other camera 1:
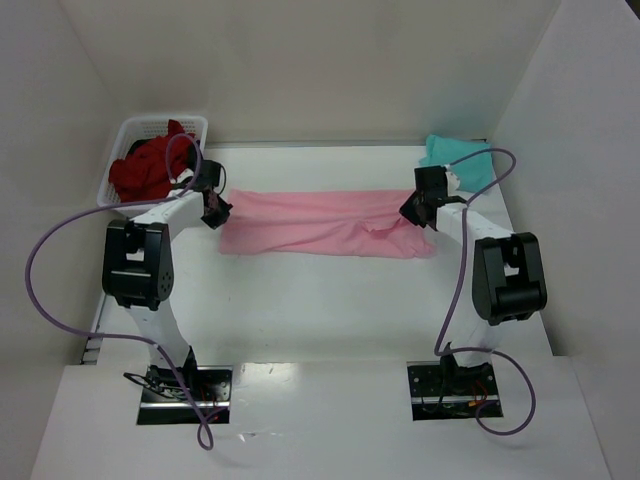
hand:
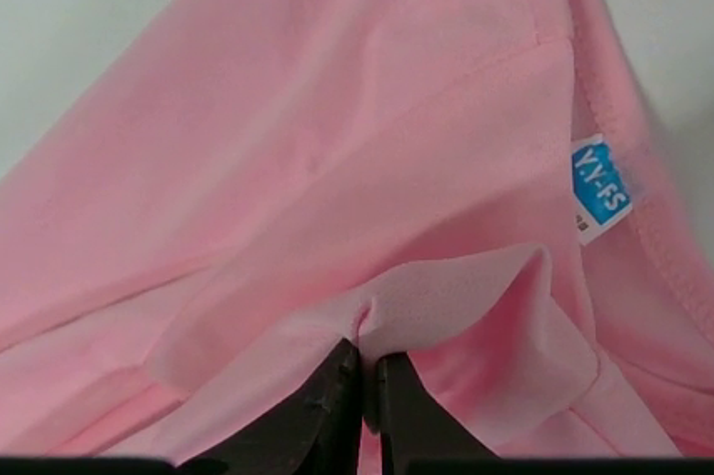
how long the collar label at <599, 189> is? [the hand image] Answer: about 25 millimetres
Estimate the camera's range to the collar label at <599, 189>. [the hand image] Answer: about 178 millimetres
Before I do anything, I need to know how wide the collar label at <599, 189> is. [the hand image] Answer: about 14 millimetres
